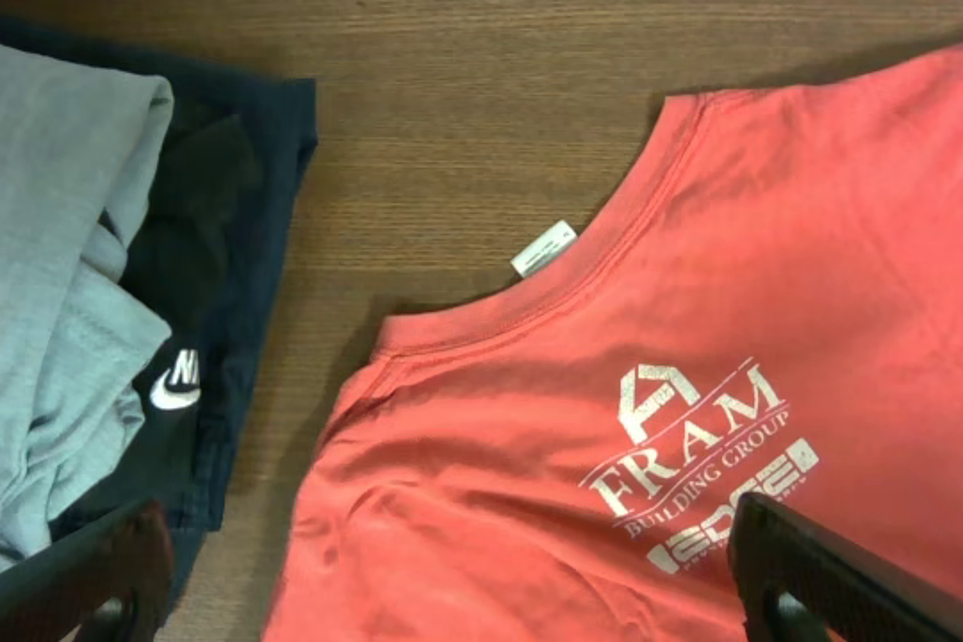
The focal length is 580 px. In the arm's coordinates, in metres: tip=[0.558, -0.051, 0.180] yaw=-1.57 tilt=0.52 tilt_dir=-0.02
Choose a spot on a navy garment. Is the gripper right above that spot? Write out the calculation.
Navy garment: pixel (271, 104)
Where the gripper would land: (447, 415)
Error right in the picture ≈ -0.074 m
Error up in the picture ≈ 0.132 m
Picture right, in the arm's axes = (cos(yaw), sin(yaw)) = (cos(-1.57), sin(-1.57)) = (0.001, -1.000)
Picture up, in the arm's axes = (-sin(yaw), cos(yaw)) = (1.000, 0.001)
Move = error right × picture right + error up × picture up = -0.074 × (0.001, -1.000) + 0.132 × (1.000, 0.001) = (0.132, 0.074) m
Target = tip + move = (0.558, -0.051) + (0.132, 0.074) = (0.690, 0.023) m
Length of the move = √(0.132² + 0.074²) = 0.151 m
Lined up (within 0.02 m)? 0.151 ≥ 0.02, so no
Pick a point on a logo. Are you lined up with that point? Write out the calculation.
Logo: pixel (170, 400)
Where the gripper would land: (447, 415)
Error right in the picture ≈ -0.113 m
Error up in the picture ≈ 0.009 m
Picture right, in the arm's axes = (cos(yaw), sin(yaw)) = (cos(-1.57), sin(-1.57)) = (0.001, -1.000)
Picture up, in the arm's axes = (-sin(yaw), cos(yaw)) = (1.000, 0.001)
Move = error right × picture right + error up × picture up = -0.113 × (0.001, -1.000) + 0.009 × (1.000, 0.001) = (0.009, 0.113) m
Target = tip + move = (0.558, -0.051) + (0.009, 0.113) = (0.567, 0.062) m
Length of the move = √(0.009² + 0.113²) = 0.113 m
Lined up (within 0.02 m)? 0.113 ≥ 0.02, so no
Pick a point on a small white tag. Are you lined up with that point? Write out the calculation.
Small white tag: pixel (546, 248)
Where the gripper would land: (447, 415)
Error right in the picture ≈ 0.048 m
Error up in the picture ≈ 0.081 m
Picture right, in the arm's axes = (cos(yaw), sin(yaw)) = (cos(-1.57), sin(-1.57)) = (0.001, -1.000)
Picture up, in the arm's axes = (-sin(yaw), cos(yaw)) = (1.000, 0.001)
Move = error right × picture right + error up × picture up = 0.048 × (0.001, -1.000) + 0.081 × (1.000, 0.001) = (0.081, -0.048) m
Target = tip + move = (0.558, -0.051) + (0.081, -0.048) = (0.639, -0.099) m
Length of the move = √(0.081² + (-0.048)²) = 0.094 m
Lined up (within 0.02 m)? 0.094 ≥ 0.02, so no
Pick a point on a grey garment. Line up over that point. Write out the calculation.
Grey garment: pixel (22, 134)
Where the gripper would land: (447, 415)
Error right in the picture ≈ -0.146 m
Error up in the picture ≈ 0.102 m
Picture right, in the arm's axes = (cos(yaw), sin(yaw)) = (cos(-1.57), sin(-1.57)) = (0.001, -1.000)
Picture up, in the arm's axes = (-sin(yaw), cos(yaw)) = (1.000, 0.001)
Move = error right × picture right + error up × picture up = -0.146 × (0.001, -1.000) + 0.102 × (1.000, 0.001) = (0.102, 0.146) m
Target = tip + move = (0.558, -0.051) + (0.102, 0.146) = (0.660, 0.095) m
Length of the move = √(0.102² + 0.146²) = 0.178 m
Lined up to begin with (within 0.02 m)? 0.178 ≥ 0.02, so no
